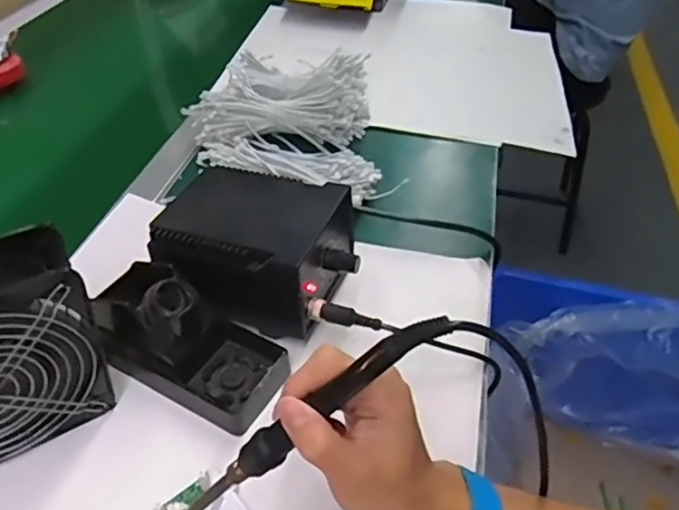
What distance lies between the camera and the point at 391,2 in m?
1.040

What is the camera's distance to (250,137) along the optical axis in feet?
2.223

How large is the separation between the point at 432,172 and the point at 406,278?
18.5 centimetres

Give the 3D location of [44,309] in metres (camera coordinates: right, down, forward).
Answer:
(-0.175, 0.032, 0.348)

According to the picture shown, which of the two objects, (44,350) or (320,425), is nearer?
(320,425)

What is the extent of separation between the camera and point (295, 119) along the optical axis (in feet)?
2.272

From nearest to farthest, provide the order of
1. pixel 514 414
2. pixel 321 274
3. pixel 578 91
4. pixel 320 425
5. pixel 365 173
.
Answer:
pixel 320 425
pixel 321 274
pixel 365 173
pixel 514 414
pixel 578 91

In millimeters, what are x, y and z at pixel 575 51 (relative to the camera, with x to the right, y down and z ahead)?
(488, -424, 1264)

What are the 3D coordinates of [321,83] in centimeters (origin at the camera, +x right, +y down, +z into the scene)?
(-2.1, -20.1, 69.8)

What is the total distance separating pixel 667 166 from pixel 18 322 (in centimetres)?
179.3

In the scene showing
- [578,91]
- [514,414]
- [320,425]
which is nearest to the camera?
[320,425]

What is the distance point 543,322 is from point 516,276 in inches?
2.62

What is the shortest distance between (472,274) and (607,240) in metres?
1.434

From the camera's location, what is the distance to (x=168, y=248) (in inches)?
18.59

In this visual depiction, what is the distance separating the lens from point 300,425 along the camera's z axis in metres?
0.309

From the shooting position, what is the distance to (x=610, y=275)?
1.871 meters

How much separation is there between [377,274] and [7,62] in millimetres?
591

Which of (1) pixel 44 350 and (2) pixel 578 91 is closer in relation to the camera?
(1) pixel 44 350

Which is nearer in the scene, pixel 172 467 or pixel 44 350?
pixel 44 350

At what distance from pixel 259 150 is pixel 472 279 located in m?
0.272

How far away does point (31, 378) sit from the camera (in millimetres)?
370

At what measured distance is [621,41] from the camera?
1247 mm

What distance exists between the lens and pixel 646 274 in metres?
1.829
